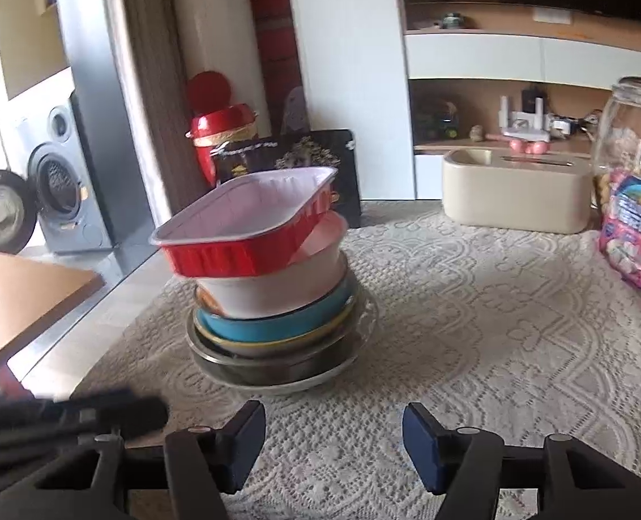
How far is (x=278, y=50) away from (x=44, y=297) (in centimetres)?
183.4

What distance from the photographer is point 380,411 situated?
1.110 feet

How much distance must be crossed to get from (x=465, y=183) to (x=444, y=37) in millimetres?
1271

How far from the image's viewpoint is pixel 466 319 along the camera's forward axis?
17.01 inches

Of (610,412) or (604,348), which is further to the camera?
(604,348)

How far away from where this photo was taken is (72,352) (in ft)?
3.970

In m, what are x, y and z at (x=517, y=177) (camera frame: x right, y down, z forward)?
(0.287, -0.127, 0.567)

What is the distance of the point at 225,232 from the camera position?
39.8cm

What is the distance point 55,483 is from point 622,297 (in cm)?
54.1

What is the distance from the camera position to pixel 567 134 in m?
1.771

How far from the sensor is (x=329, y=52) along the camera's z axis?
5.542 ft

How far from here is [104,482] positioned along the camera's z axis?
2.45 inches

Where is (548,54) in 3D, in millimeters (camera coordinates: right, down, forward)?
(922, -886, 1418)

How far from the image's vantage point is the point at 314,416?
34.3 centimetres

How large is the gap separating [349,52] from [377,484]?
5.743ft

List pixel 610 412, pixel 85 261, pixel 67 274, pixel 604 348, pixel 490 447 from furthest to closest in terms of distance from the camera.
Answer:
pixel 85 261, pixel 67 274, pixel 604 348, pixel 610 412, pixel 490 447

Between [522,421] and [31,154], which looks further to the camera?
[31,154]
